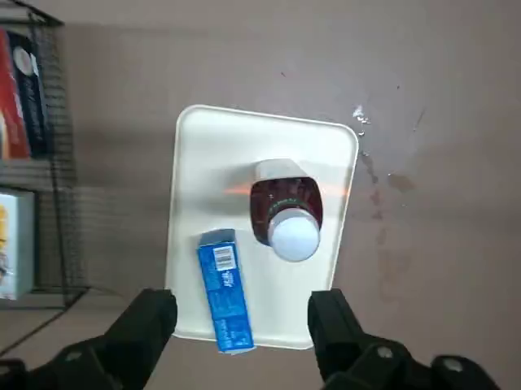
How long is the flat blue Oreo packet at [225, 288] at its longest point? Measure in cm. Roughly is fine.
Roughly 19 centimeters.
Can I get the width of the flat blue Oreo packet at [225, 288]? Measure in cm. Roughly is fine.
Roughly 5 centimeters.
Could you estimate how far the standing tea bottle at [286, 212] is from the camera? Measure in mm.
Roughly 248 millimeters.
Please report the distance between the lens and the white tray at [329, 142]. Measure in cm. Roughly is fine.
Roughly 47 centimeters.
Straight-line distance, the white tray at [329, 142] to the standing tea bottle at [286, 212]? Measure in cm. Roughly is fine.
Roughly 25 centimeters.
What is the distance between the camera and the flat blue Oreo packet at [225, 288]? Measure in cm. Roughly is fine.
Roughly 45 centimeters.
